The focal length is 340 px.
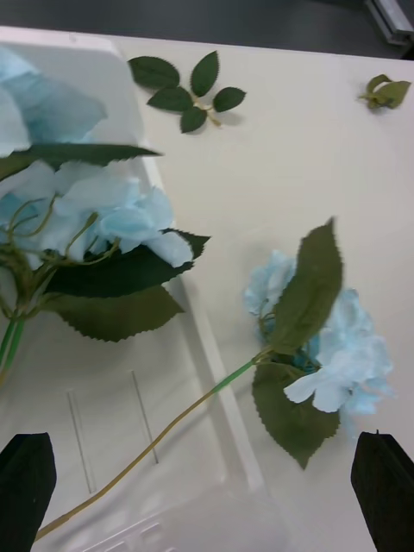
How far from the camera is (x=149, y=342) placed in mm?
297

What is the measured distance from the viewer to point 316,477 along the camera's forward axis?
0.31 metres

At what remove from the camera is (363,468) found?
0.10 metres

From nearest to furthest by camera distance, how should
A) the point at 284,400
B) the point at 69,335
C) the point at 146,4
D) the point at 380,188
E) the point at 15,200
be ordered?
the point at 15,200 < the point at 69,335 < the point at 284,400 < the point at 380,188 < the point at 146,4

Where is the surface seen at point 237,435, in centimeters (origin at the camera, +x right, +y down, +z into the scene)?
(2.5, 12.5, 26.3)

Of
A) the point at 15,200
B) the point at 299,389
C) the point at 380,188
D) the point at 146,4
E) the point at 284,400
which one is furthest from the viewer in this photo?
the point at 146,4

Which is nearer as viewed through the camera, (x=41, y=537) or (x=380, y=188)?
(x=41, y=537)

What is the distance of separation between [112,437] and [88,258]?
0.14 metres

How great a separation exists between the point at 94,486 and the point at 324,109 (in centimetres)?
56.6

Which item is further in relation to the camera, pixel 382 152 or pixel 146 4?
pixel 146 4

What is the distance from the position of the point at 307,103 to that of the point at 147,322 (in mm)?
429

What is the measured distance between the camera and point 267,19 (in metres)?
1.99

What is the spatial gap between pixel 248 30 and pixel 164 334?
7.094ft

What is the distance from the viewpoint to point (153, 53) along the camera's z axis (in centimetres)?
43.9

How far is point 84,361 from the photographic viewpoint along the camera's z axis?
10.77 inches

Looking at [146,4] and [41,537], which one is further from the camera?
[146,4]

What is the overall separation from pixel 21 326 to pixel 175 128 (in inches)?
11.10

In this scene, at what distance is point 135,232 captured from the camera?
0.20 metres

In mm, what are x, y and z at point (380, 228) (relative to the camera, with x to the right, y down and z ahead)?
(243, -67, 466)

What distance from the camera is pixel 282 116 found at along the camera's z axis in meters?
0.48

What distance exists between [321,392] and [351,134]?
1.441ft

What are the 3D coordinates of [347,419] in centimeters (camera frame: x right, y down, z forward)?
(14.4, 14.6, 34.0)

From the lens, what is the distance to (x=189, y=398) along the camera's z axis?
11.41 inches
